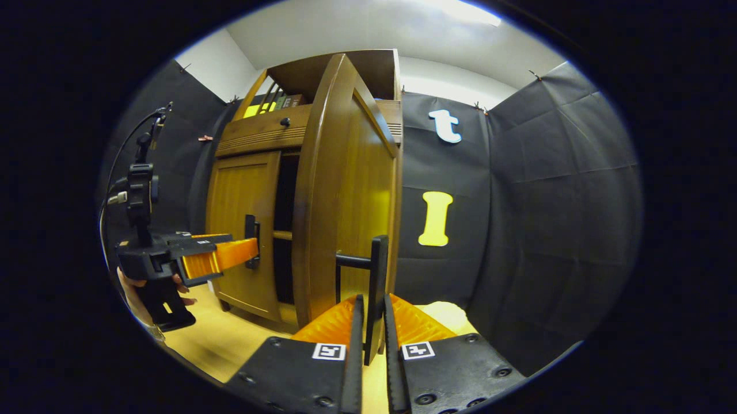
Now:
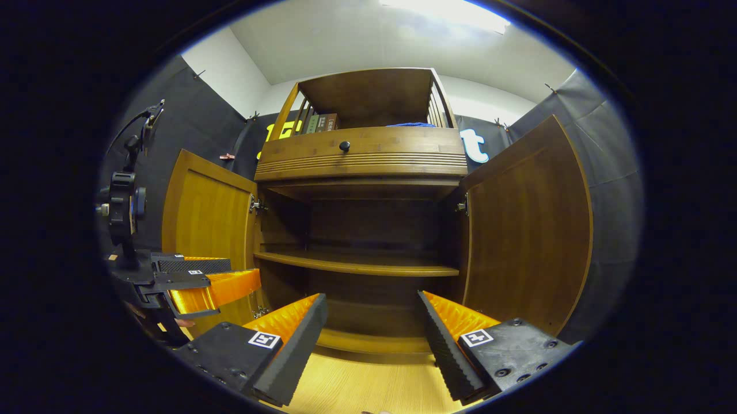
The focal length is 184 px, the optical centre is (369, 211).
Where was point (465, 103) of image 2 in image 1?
[447, 87]
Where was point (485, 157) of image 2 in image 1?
[457, 138]
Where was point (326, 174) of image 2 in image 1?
[268, 147]
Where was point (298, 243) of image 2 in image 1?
hidden
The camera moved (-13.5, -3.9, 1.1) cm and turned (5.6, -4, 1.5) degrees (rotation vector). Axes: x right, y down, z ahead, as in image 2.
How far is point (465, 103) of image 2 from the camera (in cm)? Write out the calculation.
Match in image 1: (447, 87)
Lens distortion: too large to triangulate
Depth ≈ 122.9 cm
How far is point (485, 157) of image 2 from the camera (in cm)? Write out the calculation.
Match in image 1: (457, 138)
Lens distortion: too large to triangulate
Depth ≈ 95.0 cm
